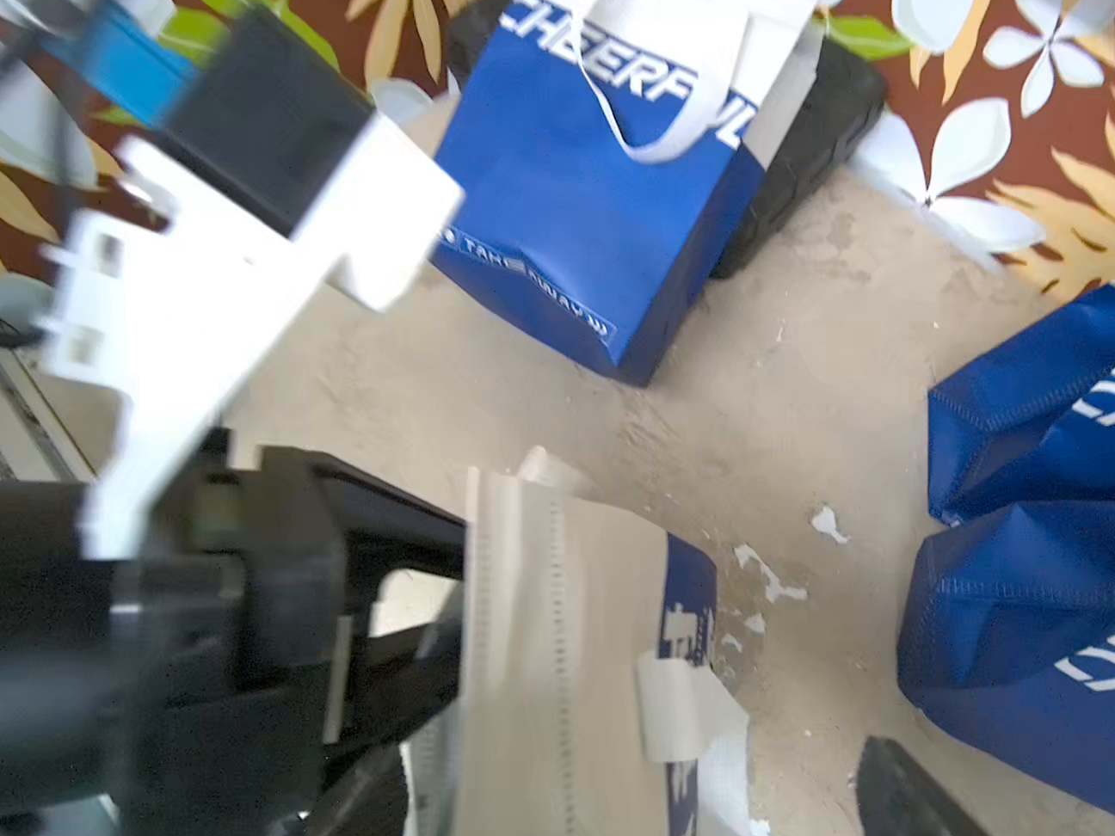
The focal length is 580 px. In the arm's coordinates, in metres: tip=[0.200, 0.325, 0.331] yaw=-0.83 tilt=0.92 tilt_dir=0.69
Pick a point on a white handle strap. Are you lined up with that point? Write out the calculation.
White handle strap: pixel (722, 27)
Spot straight below the gripper: (596, 761)
Error right in the picture ≈ 0.062 m
Error up in the picture ≈ 0.401 m
Picture right, in the arm's axes = (cos(yaw), sin(yaw)) = (cos(-0.83), sin(-0.83)) = (0.675, -0.738)
Picture up, in the arm's axes = (-sin(yaw), cos(yaw)) = (0.738, 0.675)
Move = error right × picture right + error up × picture up = 0.062 × (0.675, -0.738) + 0.401 × (0.738, 0.675) = (0.338, 0.225) m
New position = tip + move = (0.200, 0.325) + (0.338, 0.225) = (0.538, 0.550) m
Distance to move = √(0.338² + 0.225²) = 0.406 m
Lined up (within 0.02 m)? 0.406 ≥ 0.02, so no
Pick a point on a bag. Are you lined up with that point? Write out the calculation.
Bag: pixel (647, 62)
Spot straight below the gripper: (596, 761)
Error right in the picture ≈ 0.016 m
Error up in the picture ≈ 0.396 m
Picture right, in the arm's axes = (cos(yaw), sin(yaw)) = (cos(-0.83), sin(-0.83)) = (0.675, -0.738)
Picture up, in the arm's axes = (-sin(yaw), cos(yaw)) = (0.738, 0.675)
Move = error right × picture right + error up × picture up = 0.016 × (0.675, -0.738) + 0.396 × (0.738, 0.675) = (0.303, 0.255) m
New position = tip + move = (0.200, 0.325) + (0.303, 0.255) = (0.503, 0.580) m
Distance to move = √(0.303² + 0.255²) = 0.396 m
Lined up (within 0.02 m)? 0.396 ≥ 0.02, so no
